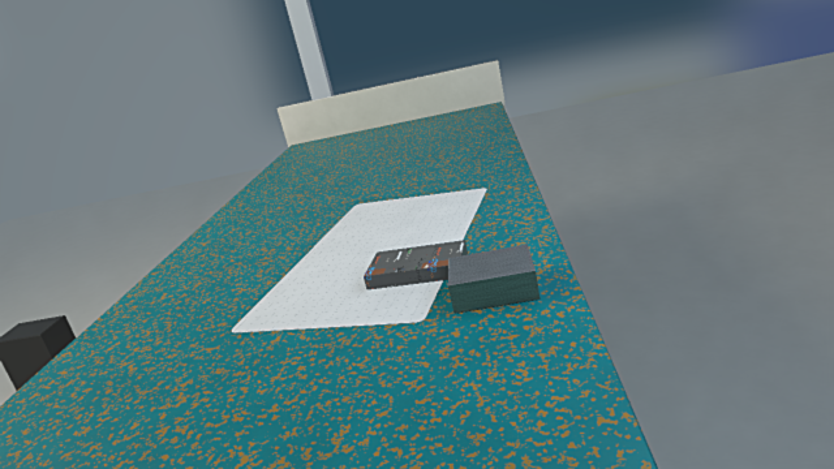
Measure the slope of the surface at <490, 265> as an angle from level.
0 degrees
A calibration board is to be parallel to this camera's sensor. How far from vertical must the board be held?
20 degrees
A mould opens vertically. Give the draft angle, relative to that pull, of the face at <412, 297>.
90 degrees
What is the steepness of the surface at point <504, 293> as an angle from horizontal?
90 degrees
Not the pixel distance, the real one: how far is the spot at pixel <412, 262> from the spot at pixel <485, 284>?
16 cm
